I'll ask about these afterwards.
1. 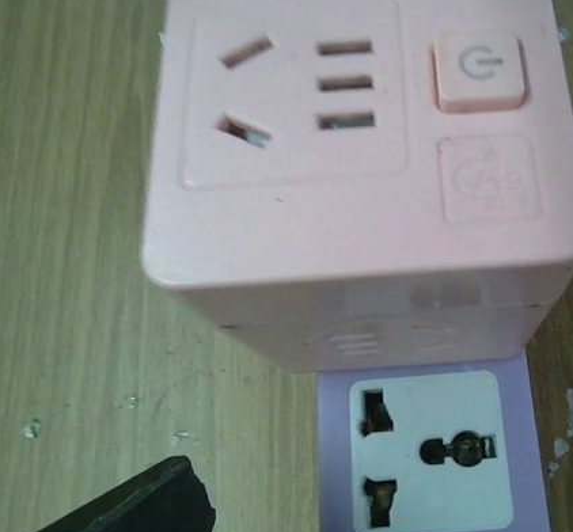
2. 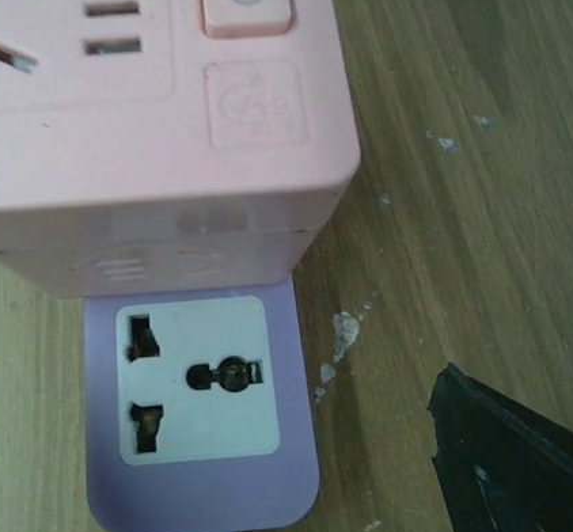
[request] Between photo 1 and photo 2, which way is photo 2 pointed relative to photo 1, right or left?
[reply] right
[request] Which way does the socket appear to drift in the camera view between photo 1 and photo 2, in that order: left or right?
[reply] left
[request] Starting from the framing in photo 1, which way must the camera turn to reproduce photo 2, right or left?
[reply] right
